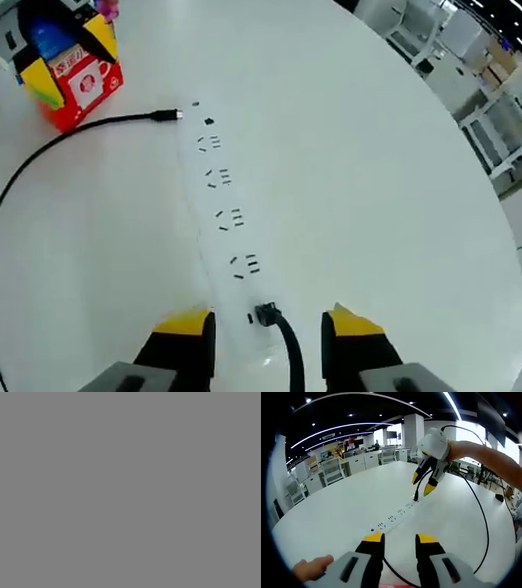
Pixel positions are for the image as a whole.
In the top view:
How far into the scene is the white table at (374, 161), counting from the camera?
10.4 inches
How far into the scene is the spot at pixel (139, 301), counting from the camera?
6.0 inches
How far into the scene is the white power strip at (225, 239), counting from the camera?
7.4 inches
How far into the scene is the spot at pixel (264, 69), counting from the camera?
11.9 inches
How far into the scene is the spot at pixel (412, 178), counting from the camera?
10.7 inches
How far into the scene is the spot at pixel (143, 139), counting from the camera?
8.5 inches
